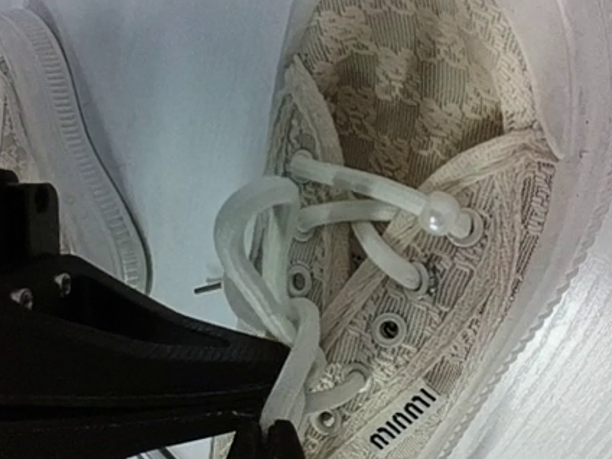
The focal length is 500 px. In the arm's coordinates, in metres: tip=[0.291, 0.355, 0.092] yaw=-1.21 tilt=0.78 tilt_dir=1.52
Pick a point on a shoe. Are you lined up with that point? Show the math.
Shoe: pixel (33, 132)
Where the gripper would land if lowered vertically: (367, 370)
Offset right in the picture: about -0.242 m
Offset up in the picture: about 0.053 m
Picture right, in the arm's axes = (cos(yaw), sin(yaw)) = (cos(-1.21), sin(-1.21)) = (0.353, -0.936)
Picture up, in the arm's axes = (-sin(yaw), cos(yaw)) = (0.936, 0.353)
Move = offset right * picture right + offset up * picture up = -0.242 * (0.353, -0.936) + 0.053 * (0.936, 0.353) = (-0.036, 0.245) m
Goal = tip + move = (0.291, 0.355) + (-0.036, 0.245) = (0.255, 0.600) m
Length of the move = sqrt((-0.036)^2 + 0.245^2) = 0.248 m
Lined up (within 0.02 m)? 0.248 >= 0.02, so no
